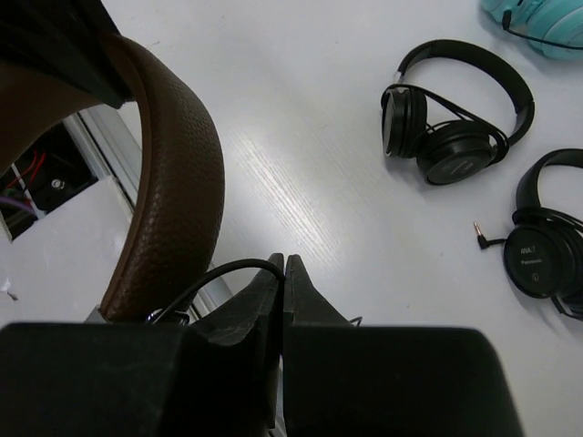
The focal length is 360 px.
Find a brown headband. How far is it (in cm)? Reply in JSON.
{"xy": [170, 241], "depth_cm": 10.0}
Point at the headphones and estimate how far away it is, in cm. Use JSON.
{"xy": [452, 150], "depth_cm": 31.8}
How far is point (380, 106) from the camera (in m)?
0.40
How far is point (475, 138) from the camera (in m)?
0.32
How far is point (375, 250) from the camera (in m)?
0.36
